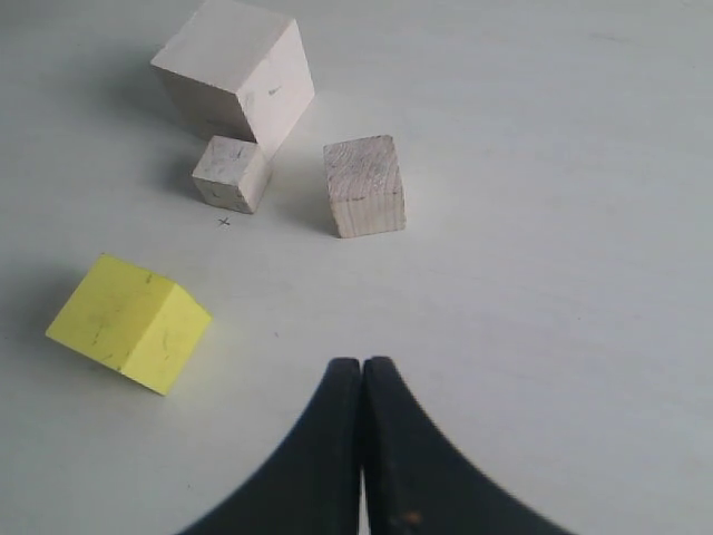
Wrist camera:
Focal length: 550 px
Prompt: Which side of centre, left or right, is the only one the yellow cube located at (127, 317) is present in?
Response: left

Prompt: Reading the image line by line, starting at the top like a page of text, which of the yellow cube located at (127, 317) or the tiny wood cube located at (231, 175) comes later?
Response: the yellow cube

